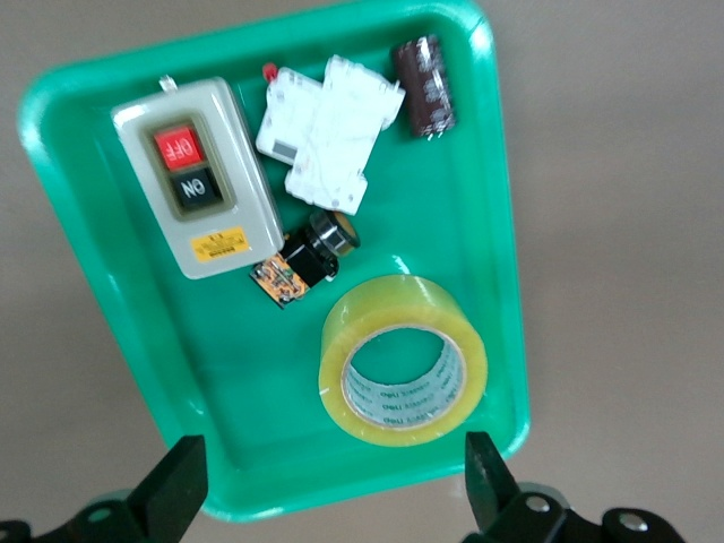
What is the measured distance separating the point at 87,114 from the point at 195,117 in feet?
0.265

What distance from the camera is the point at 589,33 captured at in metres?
0.268

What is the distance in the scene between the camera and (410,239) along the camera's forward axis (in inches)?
11.89

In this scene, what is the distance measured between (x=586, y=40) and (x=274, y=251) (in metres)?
0.231

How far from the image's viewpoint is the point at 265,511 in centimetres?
33.9

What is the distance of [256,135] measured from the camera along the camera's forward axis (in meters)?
0.261

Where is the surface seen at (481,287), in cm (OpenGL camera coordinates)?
(8.2, -0.8, -31.1)

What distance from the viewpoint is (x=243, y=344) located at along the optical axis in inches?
12.56

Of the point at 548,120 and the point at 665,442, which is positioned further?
the point at 665,442

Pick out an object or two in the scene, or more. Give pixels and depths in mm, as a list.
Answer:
- white breaker (327, 127): 239 mm
- tape roll (404, 360): 338 mm
- dark capacitor (424, 86): 243 mm

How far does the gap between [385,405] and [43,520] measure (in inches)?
12.02

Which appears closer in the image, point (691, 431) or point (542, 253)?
point (542, 253)

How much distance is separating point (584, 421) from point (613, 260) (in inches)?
5.79

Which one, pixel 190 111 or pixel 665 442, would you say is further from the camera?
pixel 665 442

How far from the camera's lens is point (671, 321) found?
34.8 cm

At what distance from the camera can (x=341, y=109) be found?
0.237 metres

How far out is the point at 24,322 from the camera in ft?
0.986

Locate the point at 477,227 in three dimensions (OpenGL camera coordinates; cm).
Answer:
(7.5, 3.2, -29.1)
